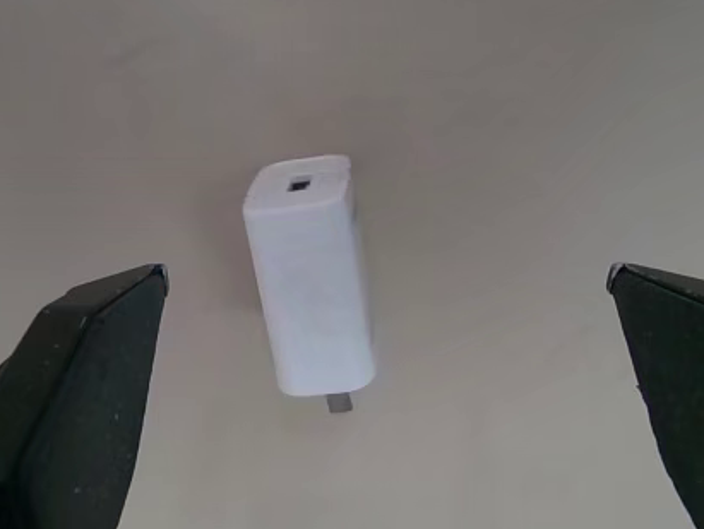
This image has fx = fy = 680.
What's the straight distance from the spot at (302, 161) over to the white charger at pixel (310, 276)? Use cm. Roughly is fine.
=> about 3 centimetres
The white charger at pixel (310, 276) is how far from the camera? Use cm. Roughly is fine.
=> about 15 centimetres
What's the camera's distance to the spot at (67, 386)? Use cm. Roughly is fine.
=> about 7 centimetres
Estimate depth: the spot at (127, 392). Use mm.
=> about 84 millimetres
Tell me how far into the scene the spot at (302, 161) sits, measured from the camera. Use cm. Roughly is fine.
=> about 17 centimetres
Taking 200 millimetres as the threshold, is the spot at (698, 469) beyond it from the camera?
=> no
